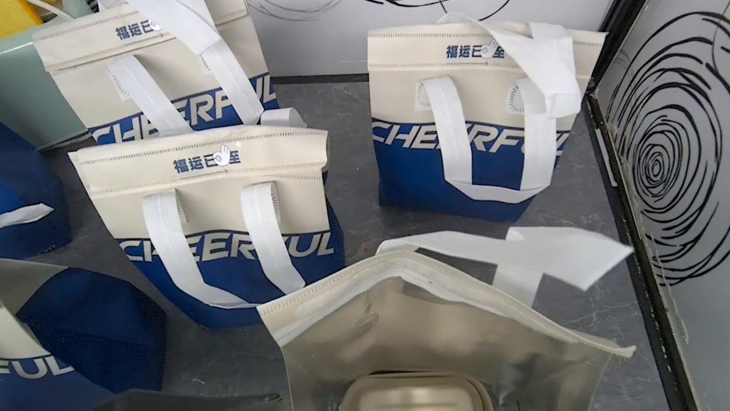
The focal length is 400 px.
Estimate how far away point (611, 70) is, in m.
0.65
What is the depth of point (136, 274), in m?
0.55
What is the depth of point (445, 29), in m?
0.34
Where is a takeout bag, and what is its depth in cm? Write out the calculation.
Pixel: (159, 64)
Endpoints: (56, 83), (259, 43)
Size in pixels = √((259 - 56)² + (83 - 43)²) = 207 px
True size ≈ 19.4 cm
Depth = focal length × true size / size in pixels = 400 × 19.4 / 207 = 37.5 cm
